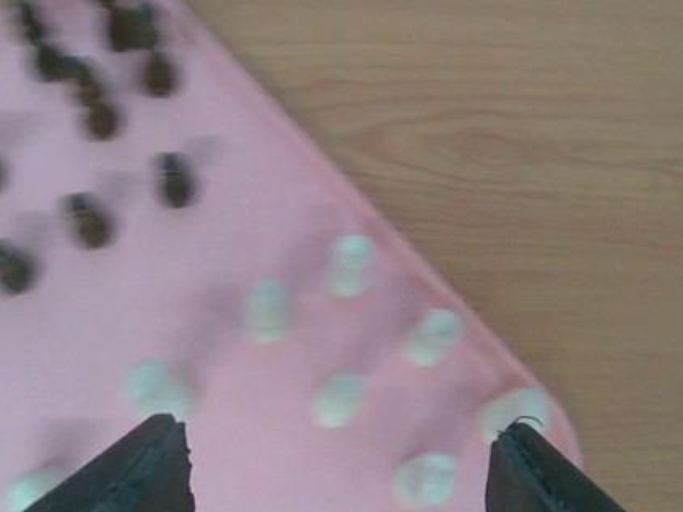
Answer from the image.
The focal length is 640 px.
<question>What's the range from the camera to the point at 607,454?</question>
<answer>24.6 centimetres</answer>
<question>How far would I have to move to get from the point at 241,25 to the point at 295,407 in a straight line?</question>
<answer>18.2 centimetres</answer>
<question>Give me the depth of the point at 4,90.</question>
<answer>27.3 centimetres</answer>
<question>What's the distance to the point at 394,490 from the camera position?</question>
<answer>23.0 centimetres</answer>
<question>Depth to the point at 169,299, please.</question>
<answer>24.7 centimetres</answer>
